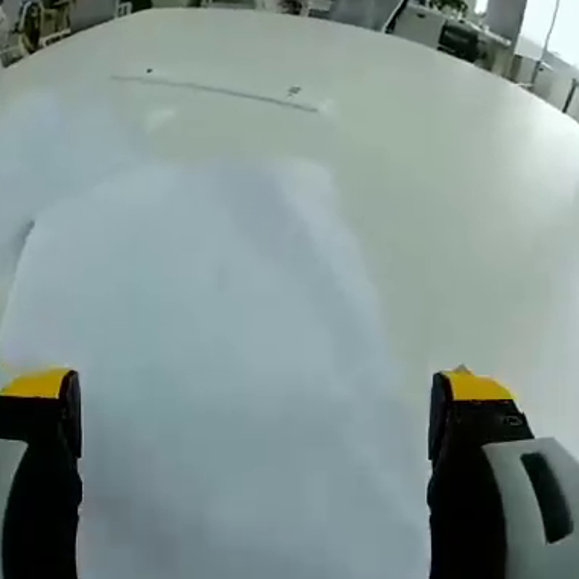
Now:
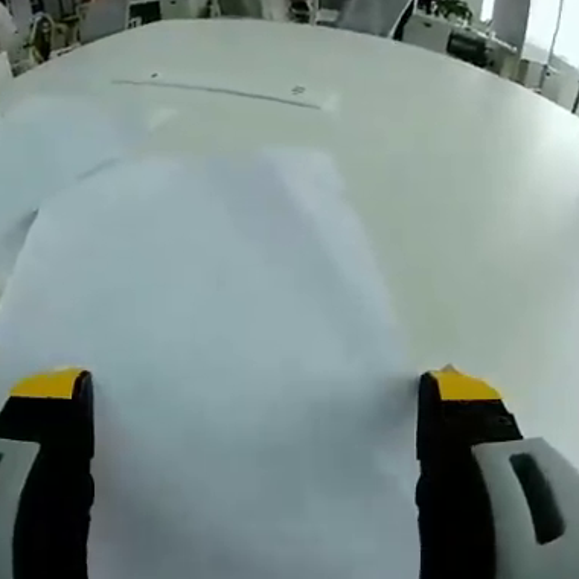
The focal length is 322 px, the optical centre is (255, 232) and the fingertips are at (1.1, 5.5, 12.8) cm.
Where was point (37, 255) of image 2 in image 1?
[37, 265]
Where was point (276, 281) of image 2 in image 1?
[273, 290]
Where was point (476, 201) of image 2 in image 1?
[466, 210]
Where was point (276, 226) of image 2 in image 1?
[273, 236]
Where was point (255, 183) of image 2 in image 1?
[252, 192]
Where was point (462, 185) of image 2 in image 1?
[453, 193]
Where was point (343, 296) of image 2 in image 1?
[337, 304]
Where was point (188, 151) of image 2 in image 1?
[185, 157]
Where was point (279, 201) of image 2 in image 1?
[276, 211]
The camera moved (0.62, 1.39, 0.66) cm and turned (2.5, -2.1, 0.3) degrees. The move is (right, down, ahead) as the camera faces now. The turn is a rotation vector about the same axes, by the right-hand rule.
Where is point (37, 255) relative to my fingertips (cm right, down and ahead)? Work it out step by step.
Same point in image 1: (37, 265)
Lens distortion: too large to triangulate
Estimated depth ~ 16.2 cm
Right of the camera ~ -13.2 cm
Down from the camera ~ 1.4 cm
Offset = (right, down, depth) - fingertips = (-13.2, 1.4, 16.2) - (1.1, 5.5, 12.8) = (-14.3, -4.1, 3.4) cm
If I closed now, would that point be between the fingertips? no
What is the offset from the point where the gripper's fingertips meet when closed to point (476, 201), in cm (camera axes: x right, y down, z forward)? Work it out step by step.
Same point in image 1: (466, 210)
Lens distortion: large, but it has little effect on this depth
Without the rotation = (466, 210) rotated by (-2.5, 2.1, -0.3) degrees = (483, 223)
Shift in y = 223 - 201 = 22 px
Pixels from centre = 223 - 232 = -9 px
Depth = (focal length * move down - pixels from centre * move ahead) / shift = (322 * 1.39 - (-9) * 0.66) / 22 = (447.58 - (-5.94)) / 22 = 453.52 / 22 = 20.6 cm
Right of the camera ~ 17.2 cm
Down from the camera ~ -2.4 cm
Offset = (right, down, depth) - fingertips = (17.2, -2.4, 20.6) - (1.1, 5.5, 12.8) = (16.1, -7.9, 7.8) cm
If I closed now, would that point be between the fingertips? no
